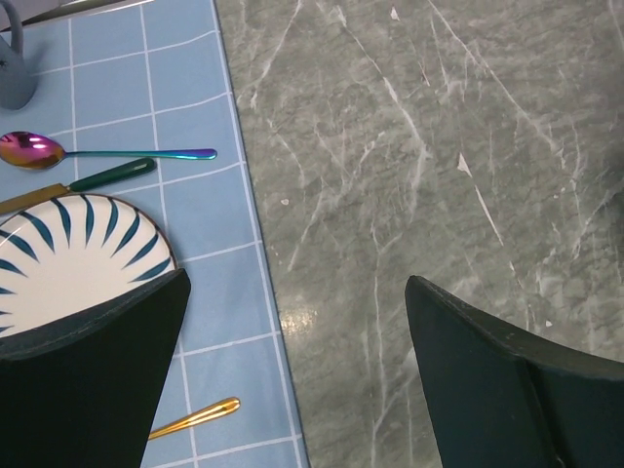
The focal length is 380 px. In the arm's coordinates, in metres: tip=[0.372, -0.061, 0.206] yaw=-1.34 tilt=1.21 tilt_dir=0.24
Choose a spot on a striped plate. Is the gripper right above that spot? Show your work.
Striped plate: pixel (76, 251)
Where the gripper would land: (310, 329)
Gap right in the image ≈ -0.216 m
Gap up in the image ≈ 0.065 m
Image right, in the arm's axes = (cos(yaw), sin(yaw)) = (cos(-1.34), sin(-1.34)) = (0.229, -0.973)
Image up, in the arm's axes = (-sin(yaw), cos(yaw)) = (0.973, 0.229)
Move = gap right · image right + gap up · image up = -0.216 · (0.229, -0.973) + 0.065 · (0.973, 0.229) = (0.014, 0.225) m
Target = tip + move = (0.372, -0.061) + (0.014, 0.225) = (0.386, 0.164) m
Distance to move = √(0.014² + 0.225²) = 0.225 m
Lined up (within 0.02 m)? 0.225 ≥ 0.02, so no
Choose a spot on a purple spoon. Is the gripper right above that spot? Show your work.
Purple spoon: pixel (26, 150)
Where the gripper would land: (310, 329)
Gap right in the image ≈ -0.275 m
Gap up in the image ≈ 0.160 m
Image right, in the arm's axes = (cos(yaw), sin(yaw)) = (cos(-1.34), sin(-1.34)) = (0.229, -0.973)
Image up, in the arm's axes = (-sin(yaw), cos(yaw)) = (0.973, 0.229)
Move = gap right · image right + gap up · image up = -0.275 · (0.229, -0.973) + 0.160 · (0.973, 0.229) = (0.093, 0.304) m
Target = tip + move = (0.372, -0.061) + (0.093, 0.304) = (0.465, 0.243) m
Distance to move = √(0.093² + 0.304²) = 0.318 m
Lined up (within 0.02 m)? 0.318 ≥ 0.02, so no
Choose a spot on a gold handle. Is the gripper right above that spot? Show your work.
Gold handle: pixel (226, 407)
Where the gripper would land: (310, 329)
Gap right in the image ≈ -0.068 m
Gap up in the image ≈ -0.064 m
Image right, in the arm's axes = (cos(yaw), sin(yaw)) = (cos(-1.34), sin(-1.34)) = (0.229, -0.973)
Image up, in the arm's axes = (-sin(yaw), cos(yaw)) = (0.973, 0.229)
Move = gap right · image right + gap up · image up = -0.068 · (0.229, -0.973) + (-0.064) · (0.973, 0.229) = (-0.078, 0.052) m
Target = tip + move = (0.372, -0.061) + (-0.078, 0.052) = (0.294, -0.009) m
Distance to move = √((-0.078)² + 0.052²) = 0.094 m
Lined up (within 0.02 m)? 0.094 ≥ 0.02, so no
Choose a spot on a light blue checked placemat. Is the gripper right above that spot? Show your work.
Light blue checked placemat: pixel (135, 78)
Where the gripper would land: (310, 329)
Gap right in the image ≈ -0.194 m
Gap up in the image ≈ 0.260 m
Image right, in the arm's axes = (cos(yaw), sin(yaw)) = (cos(-1.34), sin(-1.34)) = (0.229, -0.973)
Image up, in the arm's axes = (-sin(yaw), cos(yaw)) = (0.973, 0.229)
Move = gap right · image right + gap up · image up = -0.194 · (0.229, -0.973) + 0.260 · (0.973, 0.229) = (0.209, 0.248) m
Target = tip + move = (0.372, -0.061) + (0.209, 0.248) = (0.581, 0.187) m
Distance to move = √(0.209² + 0.248²) = 0.324 m
Lined up (within 0.02 m)? 0.324 ≥ 0.02, so no
